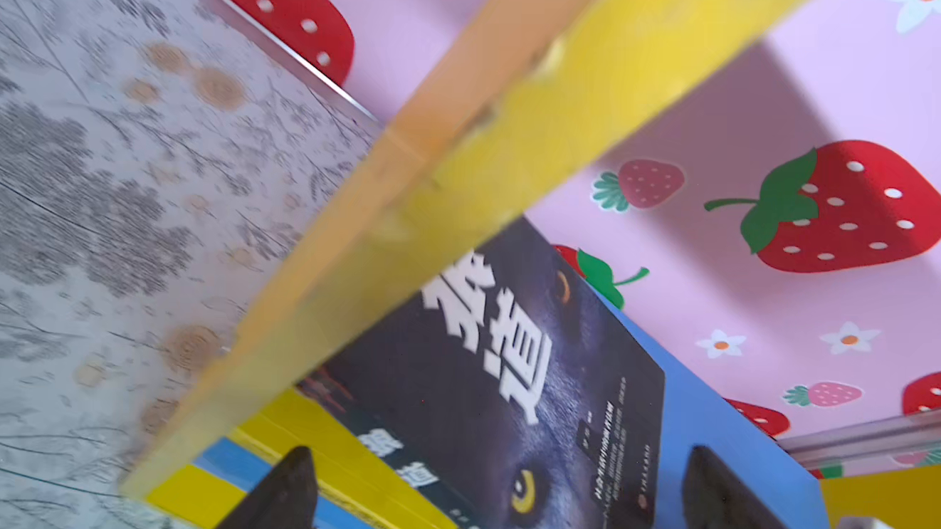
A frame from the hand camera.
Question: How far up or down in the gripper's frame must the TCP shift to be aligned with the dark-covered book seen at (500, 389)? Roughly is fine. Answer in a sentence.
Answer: The TCP, moving up or down in gripper coordinates to center on the dark-covered book seen at (500, 389), needs to go 0.08 m down.

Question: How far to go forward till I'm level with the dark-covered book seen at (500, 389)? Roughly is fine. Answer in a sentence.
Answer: Along the gripper's pointing direction, the dark-covered book seen at (500, 389) lies ahead of the fingertips by 0.09 m.

